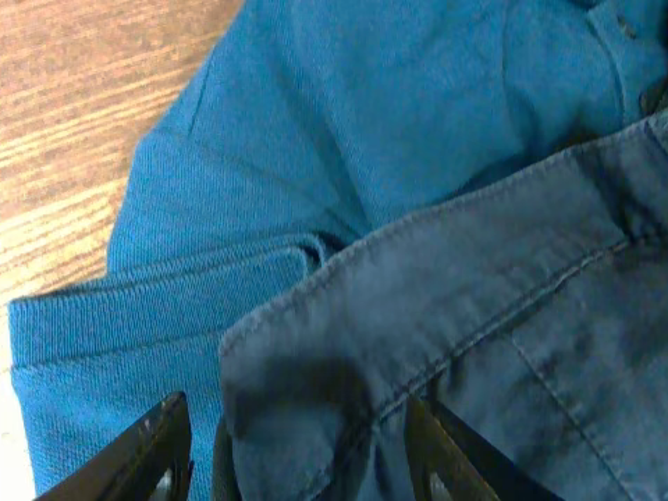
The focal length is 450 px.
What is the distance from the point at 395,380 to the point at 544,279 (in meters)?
0.053

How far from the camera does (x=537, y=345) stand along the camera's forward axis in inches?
4.63

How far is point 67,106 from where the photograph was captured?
0.150m

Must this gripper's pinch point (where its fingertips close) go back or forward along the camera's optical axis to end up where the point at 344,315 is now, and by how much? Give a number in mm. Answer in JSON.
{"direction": "forward", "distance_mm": 21}

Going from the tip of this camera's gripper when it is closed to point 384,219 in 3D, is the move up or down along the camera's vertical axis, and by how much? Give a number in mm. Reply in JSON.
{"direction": "up", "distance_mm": 44}

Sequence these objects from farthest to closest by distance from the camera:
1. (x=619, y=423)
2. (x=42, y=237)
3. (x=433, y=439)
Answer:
(x=42, y=237)
(x=619, y=423)
(x=433, y=439)

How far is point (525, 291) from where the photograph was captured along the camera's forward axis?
0.126 meters

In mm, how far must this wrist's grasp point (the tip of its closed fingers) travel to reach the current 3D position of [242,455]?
23

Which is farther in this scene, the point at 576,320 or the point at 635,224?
the point at 635,224

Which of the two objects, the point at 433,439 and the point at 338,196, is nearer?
the point at 433,439

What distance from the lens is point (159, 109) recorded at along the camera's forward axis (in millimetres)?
157

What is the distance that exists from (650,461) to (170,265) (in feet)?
0.430

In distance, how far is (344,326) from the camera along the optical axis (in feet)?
0.378

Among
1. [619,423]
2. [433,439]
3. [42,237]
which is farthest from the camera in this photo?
[42,237]

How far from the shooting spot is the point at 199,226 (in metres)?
0.136

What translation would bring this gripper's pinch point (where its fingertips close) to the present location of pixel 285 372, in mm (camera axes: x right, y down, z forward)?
(-6, -5, 15)

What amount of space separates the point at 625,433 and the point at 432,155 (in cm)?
9.2

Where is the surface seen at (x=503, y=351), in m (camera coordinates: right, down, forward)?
(0.043, 0.026, 0.117)

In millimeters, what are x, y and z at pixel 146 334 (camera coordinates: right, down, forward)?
(-53, 24, 125)

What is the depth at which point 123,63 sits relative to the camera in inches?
6.23

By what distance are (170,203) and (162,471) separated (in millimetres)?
84

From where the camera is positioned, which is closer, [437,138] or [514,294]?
[514,294]

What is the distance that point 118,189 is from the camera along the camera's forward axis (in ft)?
0.480

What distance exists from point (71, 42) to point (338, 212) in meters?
0.115

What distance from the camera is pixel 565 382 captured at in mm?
113

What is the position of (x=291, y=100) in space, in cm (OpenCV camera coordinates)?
(-1.4, -5.0, 14.9)

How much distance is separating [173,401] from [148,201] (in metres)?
0.074
